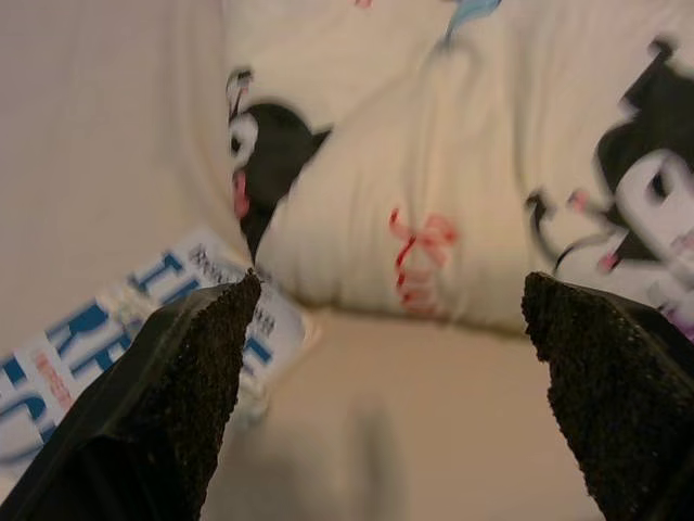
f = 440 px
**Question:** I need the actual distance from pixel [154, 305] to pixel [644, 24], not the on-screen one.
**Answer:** 427 millimetres

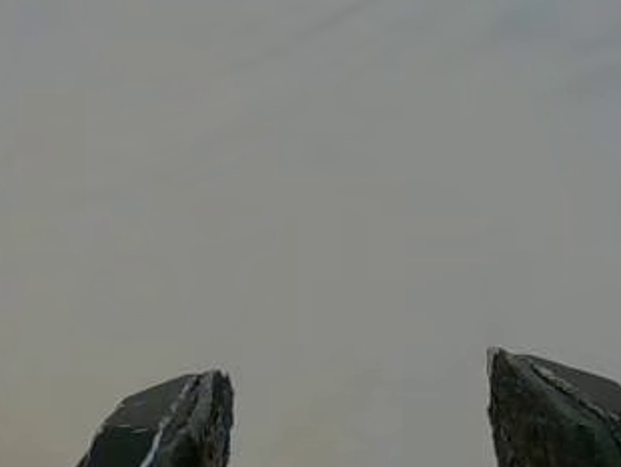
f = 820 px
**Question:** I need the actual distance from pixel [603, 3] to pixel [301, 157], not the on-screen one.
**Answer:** 109 millimetres

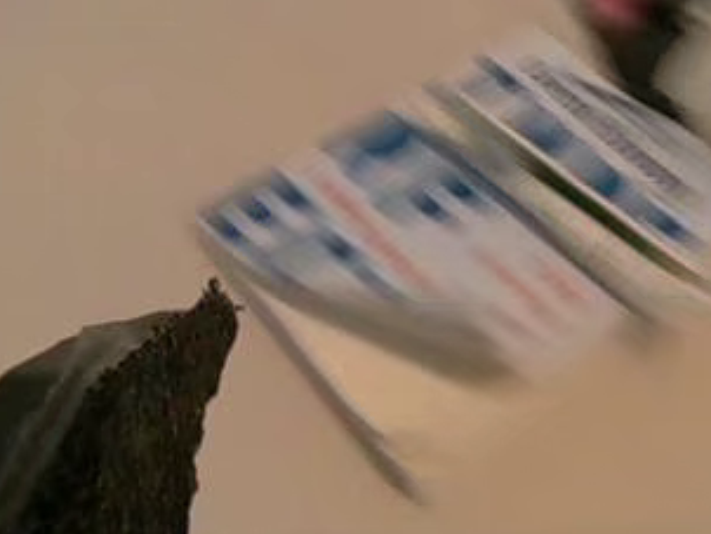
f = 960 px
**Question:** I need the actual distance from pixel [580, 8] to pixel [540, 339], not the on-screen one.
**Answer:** 192 millimetres

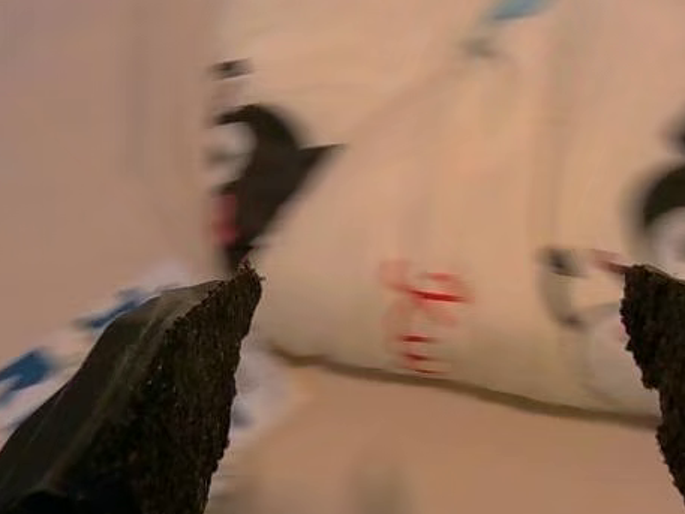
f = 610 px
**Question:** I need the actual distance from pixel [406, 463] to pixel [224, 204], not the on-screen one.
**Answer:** 204 millimetres

